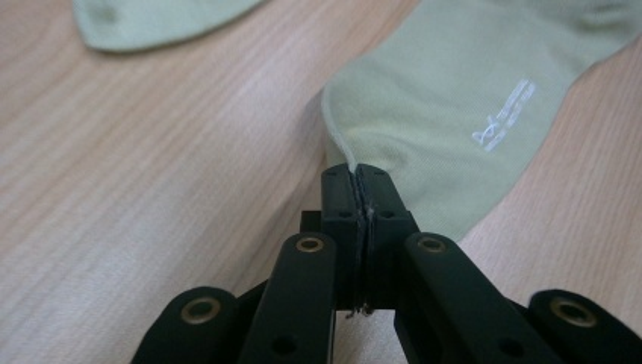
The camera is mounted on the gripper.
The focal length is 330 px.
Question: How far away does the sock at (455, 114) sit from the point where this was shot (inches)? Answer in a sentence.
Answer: The sock at (455, 114) lies at roughly 5.2 inches from the camera.

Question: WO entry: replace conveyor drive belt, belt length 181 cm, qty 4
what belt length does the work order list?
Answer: 181 cm

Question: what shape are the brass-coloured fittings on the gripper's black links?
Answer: They are round, like small rings.

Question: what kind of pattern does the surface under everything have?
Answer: It has a light wood grain with fine streaks.

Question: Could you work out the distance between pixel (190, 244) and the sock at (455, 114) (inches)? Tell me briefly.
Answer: From pixel (190, 244) to the sock at (455, 114) it is 4.4 inches.

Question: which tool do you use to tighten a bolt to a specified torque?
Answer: A torque wrench

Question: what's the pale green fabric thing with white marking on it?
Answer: A sock

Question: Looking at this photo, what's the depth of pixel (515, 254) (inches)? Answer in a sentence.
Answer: The distance between the camera and pixel (515, 254) comes out to 4.6 inches.

